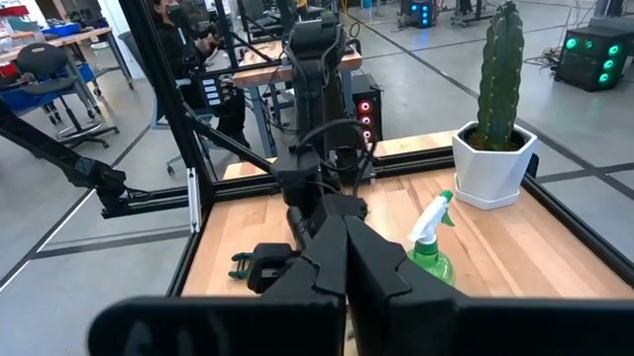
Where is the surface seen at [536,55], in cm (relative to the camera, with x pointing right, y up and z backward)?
(270.5, 147.6, -389.3)

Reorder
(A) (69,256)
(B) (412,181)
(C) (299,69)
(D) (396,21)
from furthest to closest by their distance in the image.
1. (D) (396,21)
2. (A) (69,256)
3. (B) (412,181)
4. (C) (299,69)

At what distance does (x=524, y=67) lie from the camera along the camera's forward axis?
3.728 meters

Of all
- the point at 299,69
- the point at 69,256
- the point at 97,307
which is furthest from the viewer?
the point at 69,256

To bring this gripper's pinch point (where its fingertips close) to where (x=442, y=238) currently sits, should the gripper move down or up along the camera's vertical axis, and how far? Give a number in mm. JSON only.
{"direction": "down", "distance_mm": 99}

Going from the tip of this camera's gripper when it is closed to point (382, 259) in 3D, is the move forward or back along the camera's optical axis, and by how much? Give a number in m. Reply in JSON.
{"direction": "back", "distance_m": 0.036}

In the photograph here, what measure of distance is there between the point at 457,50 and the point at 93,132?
4.925 m

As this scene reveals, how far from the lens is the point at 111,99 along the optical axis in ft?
16.131

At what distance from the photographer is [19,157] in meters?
3.591

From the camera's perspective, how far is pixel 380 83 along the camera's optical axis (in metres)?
4.008

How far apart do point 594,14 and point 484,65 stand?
3941 mm

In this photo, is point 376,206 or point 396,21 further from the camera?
point 396,21

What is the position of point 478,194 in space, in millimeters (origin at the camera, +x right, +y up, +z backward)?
(326, -36, -639)

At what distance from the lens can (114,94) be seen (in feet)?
16.707

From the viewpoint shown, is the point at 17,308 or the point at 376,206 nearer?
the point at 376,206

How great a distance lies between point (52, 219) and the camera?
95.51 inches

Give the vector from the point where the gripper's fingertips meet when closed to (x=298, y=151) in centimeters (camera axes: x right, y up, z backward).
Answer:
(-3.3, 5.1, -32.1)

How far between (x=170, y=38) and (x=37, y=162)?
2.571 metres

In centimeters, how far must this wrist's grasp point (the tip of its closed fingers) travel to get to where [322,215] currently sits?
28.1

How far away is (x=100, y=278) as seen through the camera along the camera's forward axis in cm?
182.4

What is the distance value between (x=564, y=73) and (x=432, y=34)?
9.651ft

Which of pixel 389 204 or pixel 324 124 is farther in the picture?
pixel 389 204

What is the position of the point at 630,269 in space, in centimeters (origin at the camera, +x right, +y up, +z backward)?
(47.0, -14.0, -47.6)

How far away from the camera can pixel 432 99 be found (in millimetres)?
3343

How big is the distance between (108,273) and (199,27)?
159.1 cm

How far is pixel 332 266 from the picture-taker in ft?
0.226

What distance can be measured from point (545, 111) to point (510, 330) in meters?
3.449
